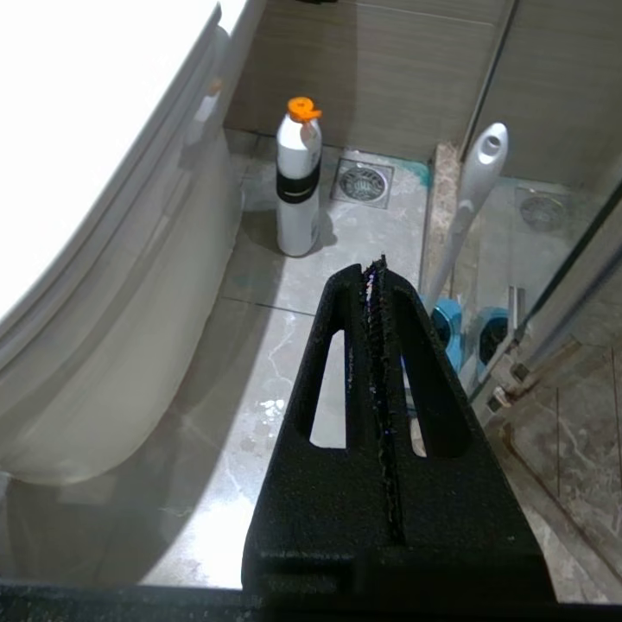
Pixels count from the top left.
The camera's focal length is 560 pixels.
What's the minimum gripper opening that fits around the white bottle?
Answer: 58 mm.
